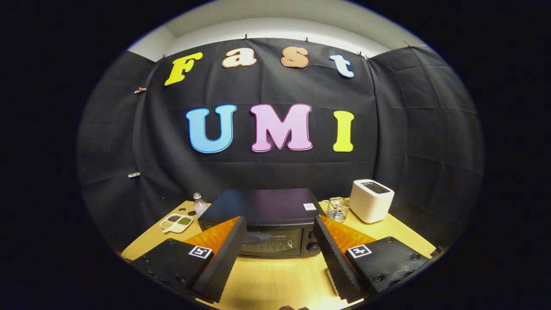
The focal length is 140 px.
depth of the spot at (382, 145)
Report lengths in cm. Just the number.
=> 85.2
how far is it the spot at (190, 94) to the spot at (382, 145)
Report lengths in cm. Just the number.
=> 141.0
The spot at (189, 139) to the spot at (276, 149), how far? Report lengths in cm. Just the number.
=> 54.7
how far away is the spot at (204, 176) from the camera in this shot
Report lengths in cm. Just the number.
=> 77.7
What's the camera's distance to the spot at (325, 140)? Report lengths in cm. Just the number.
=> 83.8
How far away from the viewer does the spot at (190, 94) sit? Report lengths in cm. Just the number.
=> 67.8
